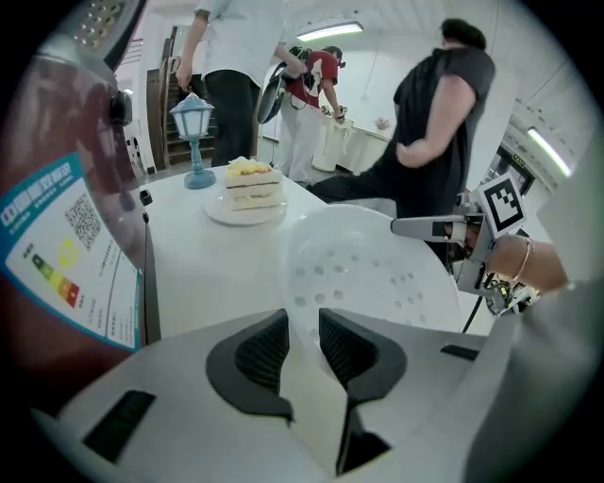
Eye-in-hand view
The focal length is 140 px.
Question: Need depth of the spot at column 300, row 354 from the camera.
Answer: 11.0 cm.

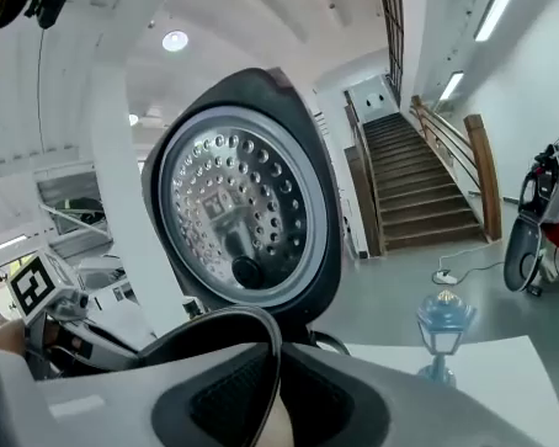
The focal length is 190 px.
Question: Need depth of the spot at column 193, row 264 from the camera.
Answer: 25.7 cm.

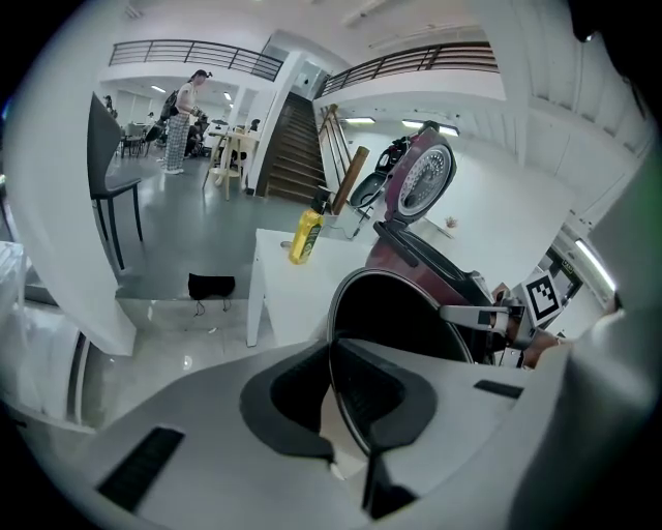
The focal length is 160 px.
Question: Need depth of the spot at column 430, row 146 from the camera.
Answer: 28.5 cm.

